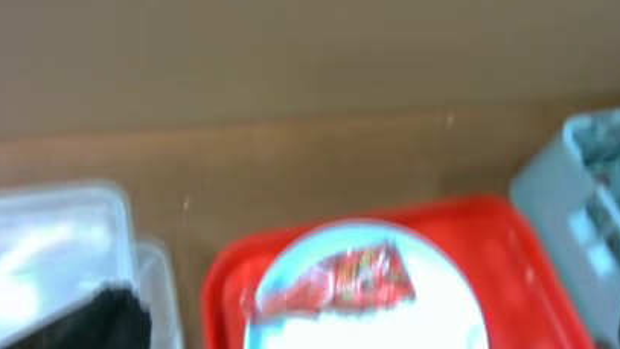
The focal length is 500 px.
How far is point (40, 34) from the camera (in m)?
0.36
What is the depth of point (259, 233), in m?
0.43
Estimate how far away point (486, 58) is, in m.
0.52
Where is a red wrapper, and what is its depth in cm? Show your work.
Location: (358, 281)
Endpoints: (268, 295), (405, 272)
Size in the image = √((405 − 268)² + (295 − 272)²) = 139 px
Real size ≈ 11.5 cm
Distance from the camera = focal length × real size ÷ size in the image = 500 × 11.5 ÷ 139 = 41.4 cm
